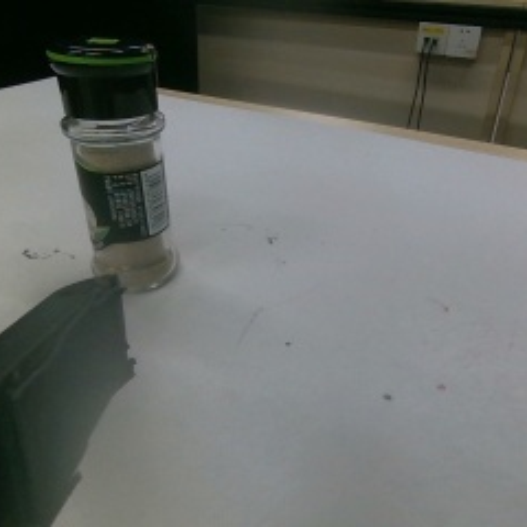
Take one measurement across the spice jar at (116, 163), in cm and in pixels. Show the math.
Actual span ≈ 3.5 cm
Endpoints: (77, 171), (161, 155)
Span in pixels = √((161 − 77)² + (171 − 155)²) = 86 px
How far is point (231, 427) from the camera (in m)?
0.16
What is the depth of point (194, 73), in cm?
144.5
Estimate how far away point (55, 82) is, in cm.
59.9
